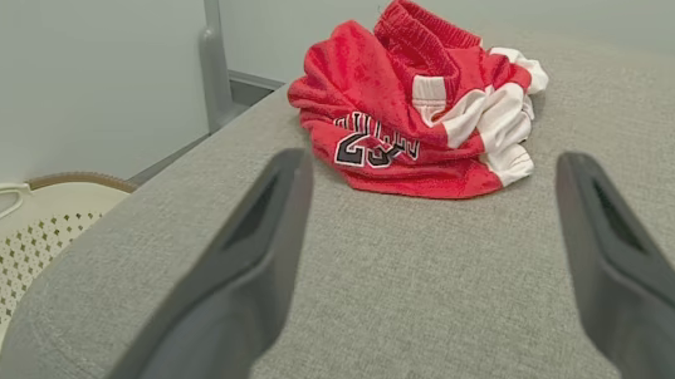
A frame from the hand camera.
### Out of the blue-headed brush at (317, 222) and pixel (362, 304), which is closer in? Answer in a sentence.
This image doesn't seem to have a blue-headed brush in it.

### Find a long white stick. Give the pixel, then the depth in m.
I can't spot any long white stick.

